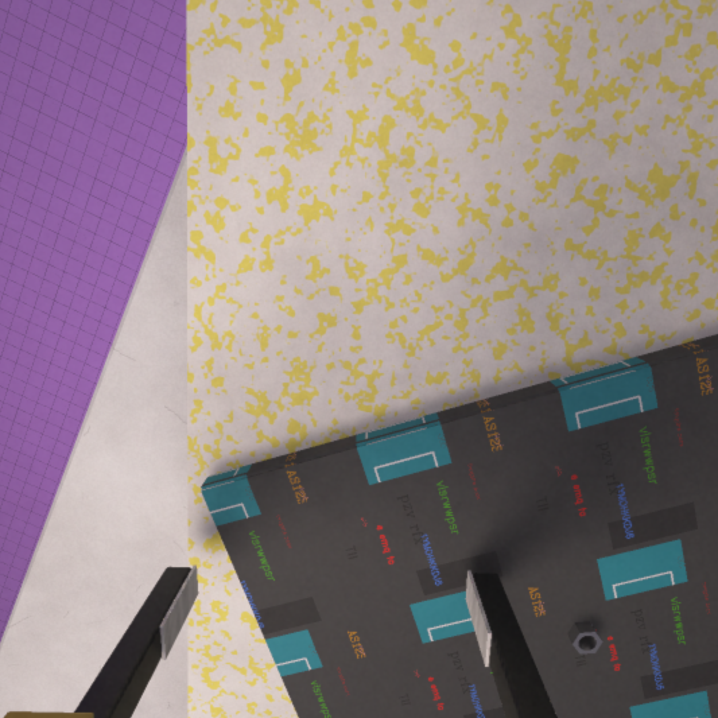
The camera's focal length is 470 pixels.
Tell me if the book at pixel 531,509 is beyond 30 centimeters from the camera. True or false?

false

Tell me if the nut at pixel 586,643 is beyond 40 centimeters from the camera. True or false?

false

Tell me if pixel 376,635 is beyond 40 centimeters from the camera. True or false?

false

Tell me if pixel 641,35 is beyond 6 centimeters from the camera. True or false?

true

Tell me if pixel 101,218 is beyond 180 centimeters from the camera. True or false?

false

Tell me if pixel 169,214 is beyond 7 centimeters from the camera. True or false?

true

